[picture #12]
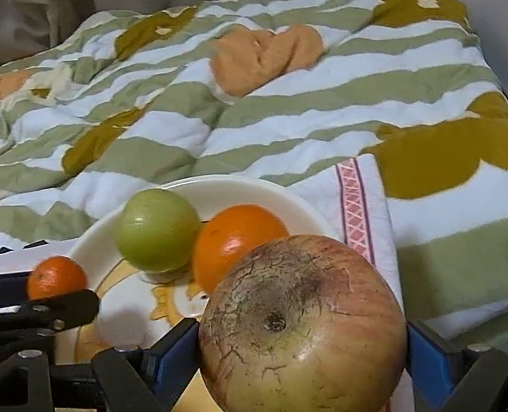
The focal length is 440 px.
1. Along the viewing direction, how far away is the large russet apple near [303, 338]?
10.8 cm.
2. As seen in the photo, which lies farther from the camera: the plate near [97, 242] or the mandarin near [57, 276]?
The plate.
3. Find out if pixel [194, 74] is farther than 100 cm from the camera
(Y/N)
N.
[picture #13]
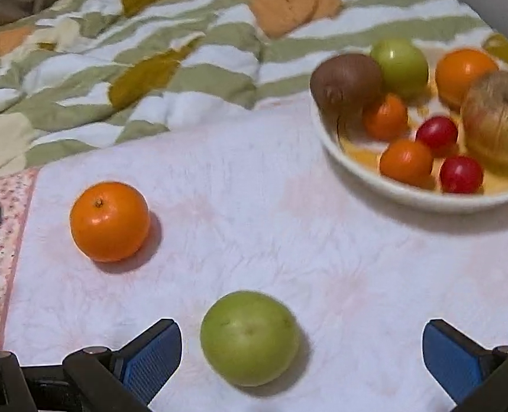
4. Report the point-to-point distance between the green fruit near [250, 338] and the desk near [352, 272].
9.1 cm.
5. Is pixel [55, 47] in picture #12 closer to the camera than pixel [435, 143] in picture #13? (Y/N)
N.
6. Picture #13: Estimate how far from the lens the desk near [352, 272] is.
27.0 cm.
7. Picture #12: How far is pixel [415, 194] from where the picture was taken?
41.7 cm.
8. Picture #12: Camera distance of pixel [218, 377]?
11.5 cm.
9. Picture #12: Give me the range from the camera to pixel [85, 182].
64.0 cm.
